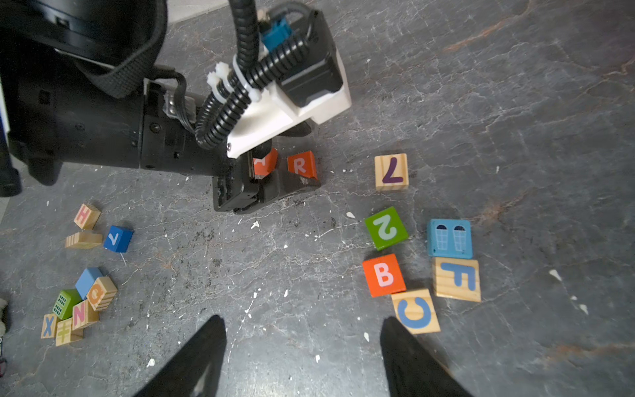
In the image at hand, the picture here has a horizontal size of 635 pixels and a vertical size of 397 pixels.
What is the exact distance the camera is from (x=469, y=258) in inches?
6.91

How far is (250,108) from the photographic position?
0.142 metres

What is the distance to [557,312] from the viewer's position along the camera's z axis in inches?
6.53

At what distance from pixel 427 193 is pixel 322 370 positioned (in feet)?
0.604

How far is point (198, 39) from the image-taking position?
0.381 meters

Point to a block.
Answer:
(265, 161)

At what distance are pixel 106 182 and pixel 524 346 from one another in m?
0.556

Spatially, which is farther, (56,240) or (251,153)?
(56,240)

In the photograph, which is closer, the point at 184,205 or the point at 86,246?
the point at 184,205

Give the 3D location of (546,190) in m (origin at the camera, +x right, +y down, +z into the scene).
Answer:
(0.200, -0.006, 0.184)

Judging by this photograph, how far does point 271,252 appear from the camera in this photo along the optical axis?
0.250 m

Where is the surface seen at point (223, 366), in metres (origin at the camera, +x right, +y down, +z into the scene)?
(-0.088, 0.167, 0.237)

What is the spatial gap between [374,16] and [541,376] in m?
0.365

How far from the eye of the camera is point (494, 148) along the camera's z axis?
20.4 cm

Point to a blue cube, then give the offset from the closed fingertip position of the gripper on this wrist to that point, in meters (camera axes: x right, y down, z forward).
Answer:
(448, 238), offset (0.117, -0.020, 0.087)

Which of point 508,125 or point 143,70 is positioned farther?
point 508,125

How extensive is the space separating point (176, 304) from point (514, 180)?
0.376 m

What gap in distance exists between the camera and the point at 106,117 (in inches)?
4.95

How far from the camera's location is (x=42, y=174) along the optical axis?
125 millimetres
